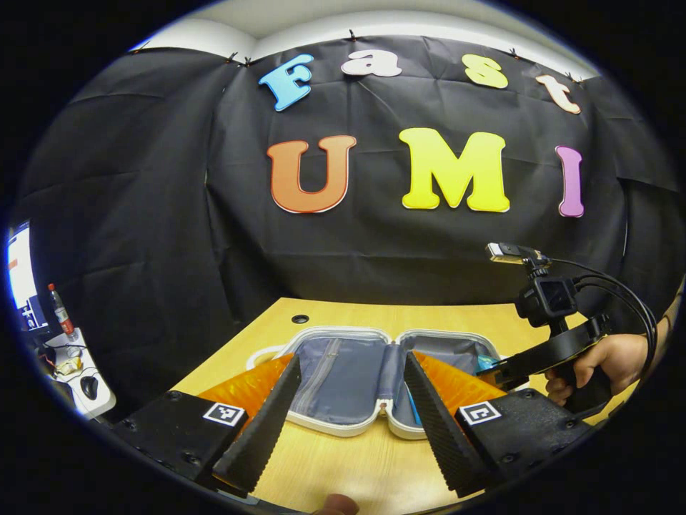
Quick check: how far is pixel (x=320, y=230) from the open suitcase near (x=344, y=428) in centimetres?
around 62.2 cm
I need to know: is pixel (x=233, y=400) over 20 cm from the camera?
no
camera to the open suitcase near (x=344, y=428) distance pls
Measure in centimetres.
around 22.2 cm
how far away is pixel (x=419, y=229) from the camera in this shot
Measure in centimetres.
around 63.9 cm
So how far away from us is pixel (x=212, y=126) in this picture in centimetres?
around 66.6 cm
